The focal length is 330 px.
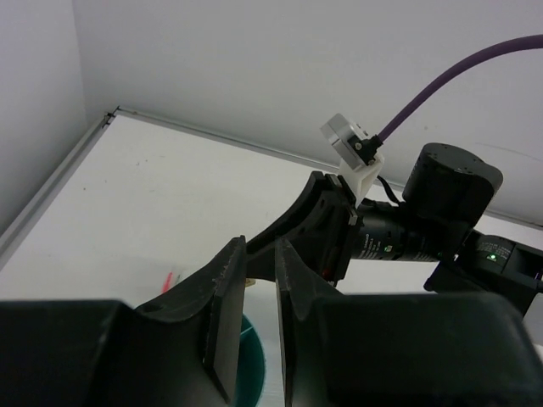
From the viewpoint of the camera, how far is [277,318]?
0.479 meters

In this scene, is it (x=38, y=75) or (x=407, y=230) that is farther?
(x=38, y=75)

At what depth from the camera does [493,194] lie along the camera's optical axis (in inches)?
10.41

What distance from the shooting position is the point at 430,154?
275 mm

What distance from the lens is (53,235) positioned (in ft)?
1.543

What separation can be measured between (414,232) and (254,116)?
52.8cm

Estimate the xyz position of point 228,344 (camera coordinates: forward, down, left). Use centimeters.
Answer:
(9.0, 3.8, 1.3)

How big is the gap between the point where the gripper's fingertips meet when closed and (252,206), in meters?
0.468

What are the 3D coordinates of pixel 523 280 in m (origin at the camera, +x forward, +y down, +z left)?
(0.262, 0.061, -0.198)

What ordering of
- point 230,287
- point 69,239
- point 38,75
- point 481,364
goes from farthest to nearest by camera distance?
point 38,75 > point 69,239 > point 230,287 > point 481,364

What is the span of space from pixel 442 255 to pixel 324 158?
0.548 meters

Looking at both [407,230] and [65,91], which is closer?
[407,230]

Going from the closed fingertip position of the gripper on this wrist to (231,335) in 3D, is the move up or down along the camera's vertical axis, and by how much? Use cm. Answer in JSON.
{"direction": "down", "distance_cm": 1.9}

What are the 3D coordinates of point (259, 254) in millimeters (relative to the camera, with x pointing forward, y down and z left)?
(317, 48, 15)

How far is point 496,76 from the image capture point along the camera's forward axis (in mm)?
670

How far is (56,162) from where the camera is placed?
0.667 meters

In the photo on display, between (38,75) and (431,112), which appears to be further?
(431,112)

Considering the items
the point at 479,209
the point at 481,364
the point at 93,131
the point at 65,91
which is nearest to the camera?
the point at 481,364

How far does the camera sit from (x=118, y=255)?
477 mm

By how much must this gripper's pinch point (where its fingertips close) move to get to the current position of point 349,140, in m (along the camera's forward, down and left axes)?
(0.116, -0.069, -0.067)

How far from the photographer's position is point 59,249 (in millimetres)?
459

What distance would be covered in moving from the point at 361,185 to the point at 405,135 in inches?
22.03

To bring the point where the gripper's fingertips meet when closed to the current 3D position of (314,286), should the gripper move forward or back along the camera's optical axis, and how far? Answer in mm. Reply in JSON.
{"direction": "back", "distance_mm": 60}

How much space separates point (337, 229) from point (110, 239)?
1.188 ft

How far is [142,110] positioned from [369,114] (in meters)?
0.512

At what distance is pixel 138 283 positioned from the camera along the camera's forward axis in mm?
458

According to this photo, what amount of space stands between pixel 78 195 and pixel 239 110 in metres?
0.375
